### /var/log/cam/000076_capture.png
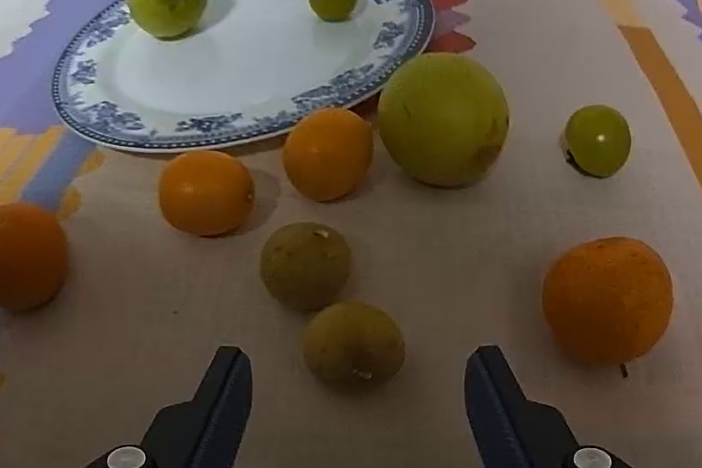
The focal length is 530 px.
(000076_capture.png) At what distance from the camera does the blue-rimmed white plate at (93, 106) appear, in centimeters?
23.9 cm.
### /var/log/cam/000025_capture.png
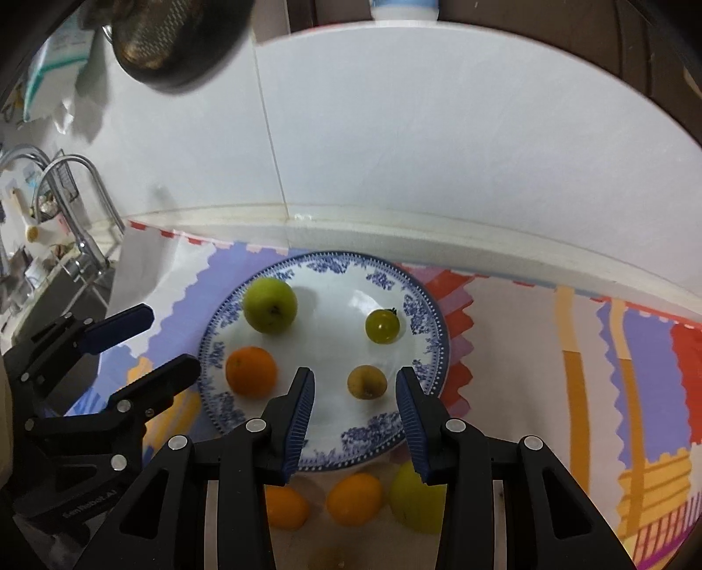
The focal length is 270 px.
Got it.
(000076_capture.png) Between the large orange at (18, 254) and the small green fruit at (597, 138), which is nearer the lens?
The large orange.
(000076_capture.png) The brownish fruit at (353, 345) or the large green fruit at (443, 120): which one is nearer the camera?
The brownish fruit.
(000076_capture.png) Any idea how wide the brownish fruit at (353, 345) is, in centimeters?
2.8 cm.
